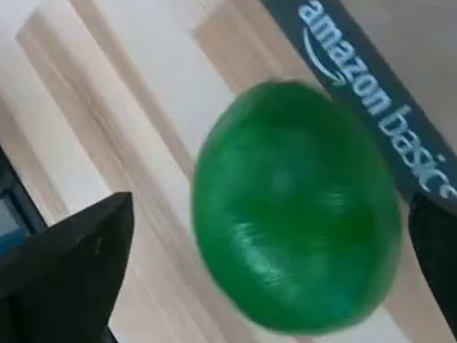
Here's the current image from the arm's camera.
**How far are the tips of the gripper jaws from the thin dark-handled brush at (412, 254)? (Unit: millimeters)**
Not in view.

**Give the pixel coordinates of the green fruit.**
(296, 207)

